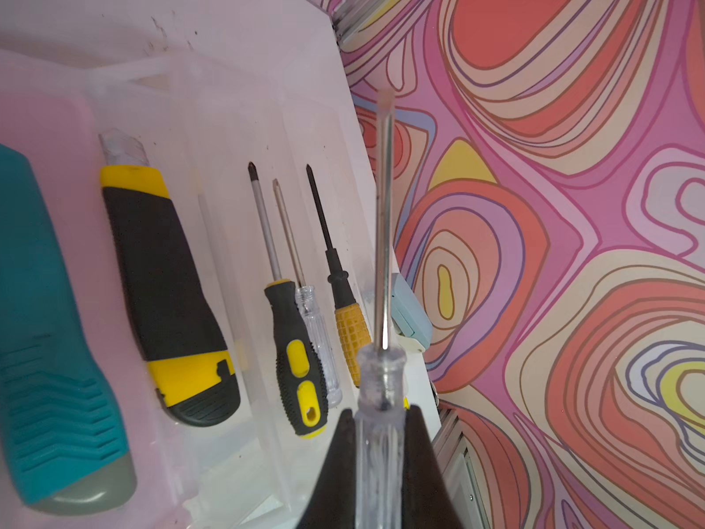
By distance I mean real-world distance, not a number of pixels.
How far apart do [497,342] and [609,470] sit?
220 millimetres

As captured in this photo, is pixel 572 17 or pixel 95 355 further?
pixel 572 17

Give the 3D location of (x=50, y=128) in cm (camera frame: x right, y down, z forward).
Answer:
(-15.1, -6.4, 15.7)

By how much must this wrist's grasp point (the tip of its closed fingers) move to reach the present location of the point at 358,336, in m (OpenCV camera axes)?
(0.000, -0.001, 0.120)

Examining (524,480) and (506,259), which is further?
(524,480)

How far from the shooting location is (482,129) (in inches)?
17.93

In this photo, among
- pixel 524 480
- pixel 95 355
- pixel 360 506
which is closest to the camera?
pixel 360 506

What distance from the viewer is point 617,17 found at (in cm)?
33.9

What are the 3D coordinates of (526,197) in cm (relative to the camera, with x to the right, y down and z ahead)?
(26.4, -9.4, 42.9)

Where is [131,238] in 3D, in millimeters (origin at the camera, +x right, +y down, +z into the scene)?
(-116, -13, 163)

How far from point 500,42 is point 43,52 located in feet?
1.688

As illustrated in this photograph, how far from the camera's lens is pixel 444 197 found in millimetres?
512

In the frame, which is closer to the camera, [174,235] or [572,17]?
[174,235]

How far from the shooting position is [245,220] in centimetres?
18.5

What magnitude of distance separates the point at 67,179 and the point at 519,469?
67.0 cm

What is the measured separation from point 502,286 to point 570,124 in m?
0.236

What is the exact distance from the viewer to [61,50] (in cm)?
23.5

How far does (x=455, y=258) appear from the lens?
51.6cm

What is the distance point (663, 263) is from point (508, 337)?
8.52 inches

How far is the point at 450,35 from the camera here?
0.468 meters

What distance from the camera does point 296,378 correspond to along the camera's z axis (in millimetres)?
167

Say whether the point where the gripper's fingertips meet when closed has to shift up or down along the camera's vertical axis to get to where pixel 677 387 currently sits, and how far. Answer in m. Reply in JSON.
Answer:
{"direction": "down", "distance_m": 0.098}

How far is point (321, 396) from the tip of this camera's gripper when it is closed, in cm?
8.3

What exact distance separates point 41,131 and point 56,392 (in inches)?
4.59

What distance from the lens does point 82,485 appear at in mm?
132

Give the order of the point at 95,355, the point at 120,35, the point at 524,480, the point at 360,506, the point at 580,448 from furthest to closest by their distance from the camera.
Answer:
1. the point at 524,480
2. the point at 580,448
3. the point at 120,35
4. the point at 95,355
5. the point at 360,506

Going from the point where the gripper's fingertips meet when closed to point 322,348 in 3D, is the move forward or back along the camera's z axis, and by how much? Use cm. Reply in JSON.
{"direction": "forward", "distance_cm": 9.9}
